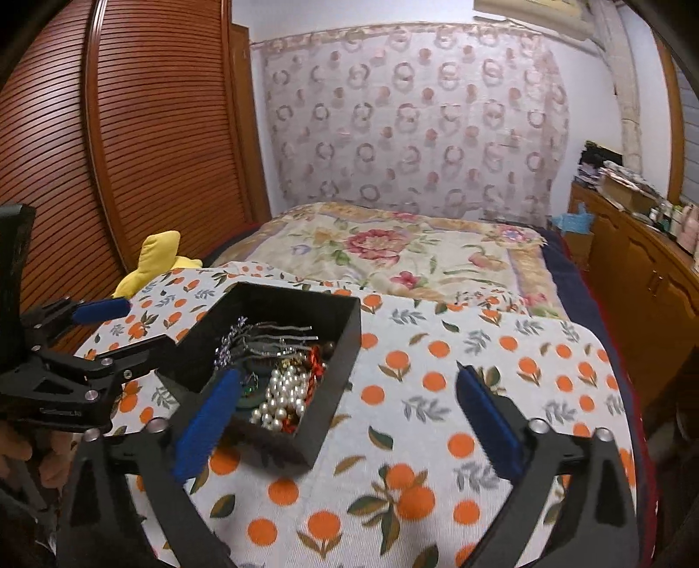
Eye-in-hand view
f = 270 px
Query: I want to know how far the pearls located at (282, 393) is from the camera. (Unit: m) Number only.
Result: 0.18
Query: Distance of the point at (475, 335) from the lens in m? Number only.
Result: 0.25
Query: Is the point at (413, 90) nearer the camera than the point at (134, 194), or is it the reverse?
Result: point at (134, 194)
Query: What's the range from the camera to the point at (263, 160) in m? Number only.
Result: 1.98
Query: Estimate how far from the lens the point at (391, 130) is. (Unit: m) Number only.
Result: 1.67
